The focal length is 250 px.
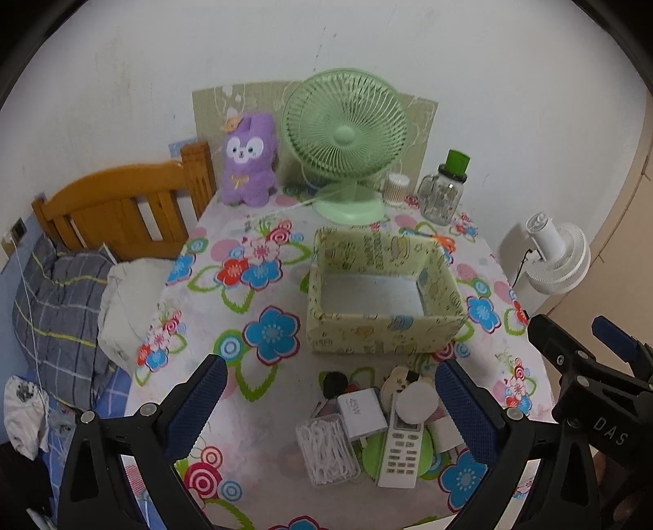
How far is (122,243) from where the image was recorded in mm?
683

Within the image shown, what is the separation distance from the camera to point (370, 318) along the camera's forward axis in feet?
0.871

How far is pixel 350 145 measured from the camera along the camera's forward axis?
35.9 cm

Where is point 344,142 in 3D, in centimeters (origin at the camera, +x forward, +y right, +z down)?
(35.4, 2.3, -22.7)

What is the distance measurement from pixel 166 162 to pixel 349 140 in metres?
0.507

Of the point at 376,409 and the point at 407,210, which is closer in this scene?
the point at 376,409

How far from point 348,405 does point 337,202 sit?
0.432 metres

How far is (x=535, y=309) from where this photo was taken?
3.769 ft

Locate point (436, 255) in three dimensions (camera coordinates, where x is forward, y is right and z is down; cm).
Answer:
(36.8, 16.7, -4.6)

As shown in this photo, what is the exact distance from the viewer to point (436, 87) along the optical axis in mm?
421

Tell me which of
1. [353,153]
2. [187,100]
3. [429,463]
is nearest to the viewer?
[429,463]

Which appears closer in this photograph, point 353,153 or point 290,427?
point 290,427

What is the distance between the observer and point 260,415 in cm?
27.6

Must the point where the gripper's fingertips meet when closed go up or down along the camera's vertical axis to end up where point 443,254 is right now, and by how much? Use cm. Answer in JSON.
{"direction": "up", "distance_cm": 8.1}

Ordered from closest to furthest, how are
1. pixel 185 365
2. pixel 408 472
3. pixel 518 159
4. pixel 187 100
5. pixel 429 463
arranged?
pixel 408 472
pixel 429 463
pixel 185 365
pixel 187 100
pixel 518 159

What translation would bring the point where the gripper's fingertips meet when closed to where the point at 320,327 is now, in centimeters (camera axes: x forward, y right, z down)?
(14.5, -1.0, 1.3)

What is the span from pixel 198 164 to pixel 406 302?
1.897 feet

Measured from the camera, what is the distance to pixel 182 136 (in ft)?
1.598

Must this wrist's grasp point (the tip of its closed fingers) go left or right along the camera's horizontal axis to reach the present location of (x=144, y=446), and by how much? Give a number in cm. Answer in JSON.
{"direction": "left", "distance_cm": 5.3}

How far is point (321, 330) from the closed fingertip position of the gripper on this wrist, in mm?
154

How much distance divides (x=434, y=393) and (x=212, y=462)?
0.938 ft

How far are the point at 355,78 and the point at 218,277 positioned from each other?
1.315 feet

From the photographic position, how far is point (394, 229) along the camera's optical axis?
1.763 ft

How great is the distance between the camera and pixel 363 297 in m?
0.396

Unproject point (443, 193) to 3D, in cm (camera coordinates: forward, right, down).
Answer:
(51.0, 26.3, -21.3)

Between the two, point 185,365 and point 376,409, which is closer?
point 376,409

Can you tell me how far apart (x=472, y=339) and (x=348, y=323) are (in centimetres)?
24.8
